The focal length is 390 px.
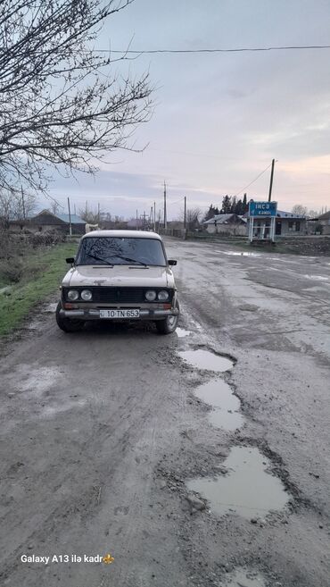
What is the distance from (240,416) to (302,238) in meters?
36.2

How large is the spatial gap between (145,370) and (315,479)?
2.49 m

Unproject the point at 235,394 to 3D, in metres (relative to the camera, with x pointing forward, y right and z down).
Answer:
(4.24, 0.75, 1.08)

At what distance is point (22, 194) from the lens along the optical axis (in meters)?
6.74

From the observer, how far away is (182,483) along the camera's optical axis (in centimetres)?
268

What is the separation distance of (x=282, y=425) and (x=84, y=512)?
192 cm

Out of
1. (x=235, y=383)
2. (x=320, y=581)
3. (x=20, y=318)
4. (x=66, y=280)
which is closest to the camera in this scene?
(x=320, y=581)

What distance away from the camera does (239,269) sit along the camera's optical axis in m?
16.5

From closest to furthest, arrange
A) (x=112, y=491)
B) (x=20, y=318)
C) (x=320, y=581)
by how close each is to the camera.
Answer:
(x=320, y=581), (x=112, y=491), (x=20, y=318)

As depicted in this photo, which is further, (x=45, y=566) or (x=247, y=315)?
(x=247, y=315)

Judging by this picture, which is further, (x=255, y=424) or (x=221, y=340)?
(x=221, y=340)

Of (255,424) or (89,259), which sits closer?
(255,424)

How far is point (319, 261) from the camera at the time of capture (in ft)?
70.9

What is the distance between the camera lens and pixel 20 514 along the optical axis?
237cm

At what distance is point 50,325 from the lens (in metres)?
7.09

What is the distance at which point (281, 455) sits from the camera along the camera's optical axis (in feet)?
10.1

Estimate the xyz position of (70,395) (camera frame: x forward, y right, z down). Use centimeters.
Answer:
(410, -99, 106)

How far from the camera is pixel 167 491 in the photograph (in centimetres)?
259

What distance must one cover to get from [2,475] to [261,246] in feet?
98.7

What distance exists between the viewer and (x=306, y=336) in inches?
253

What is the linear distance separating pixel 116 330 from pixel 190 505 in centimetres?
433

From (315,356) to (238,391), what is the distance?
1.69 metres

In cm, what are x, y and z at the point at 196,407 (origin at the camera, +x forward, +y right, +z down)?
(388, 31, 112)
